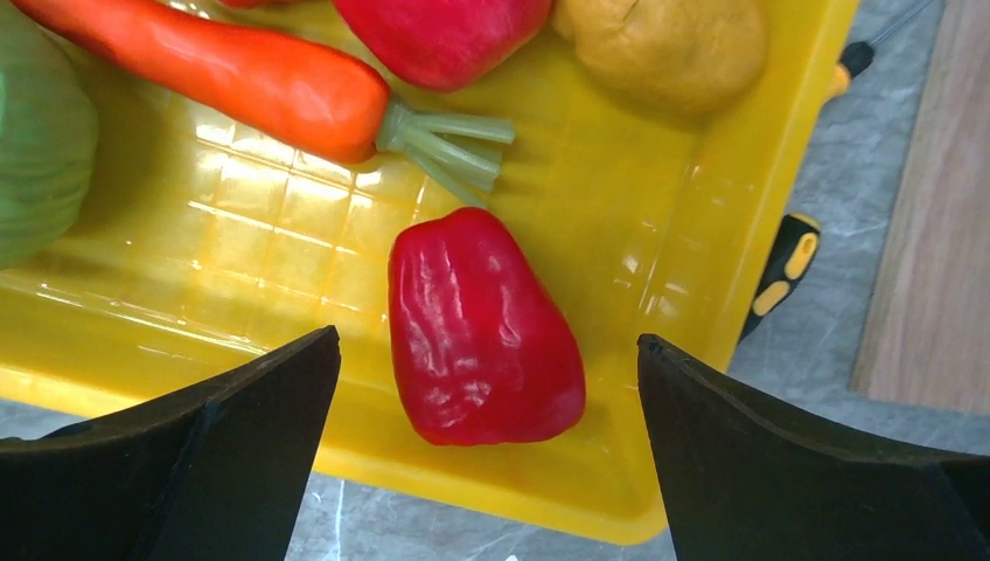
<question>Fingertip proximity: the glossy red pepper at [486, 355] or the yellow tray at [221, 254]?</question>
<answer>glossy red pepper</answer>
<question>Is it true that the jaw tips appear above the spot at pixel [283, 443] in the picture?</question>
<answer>yes</answer>
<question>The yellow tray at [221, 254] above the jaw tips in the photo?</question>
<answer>yes</answer>
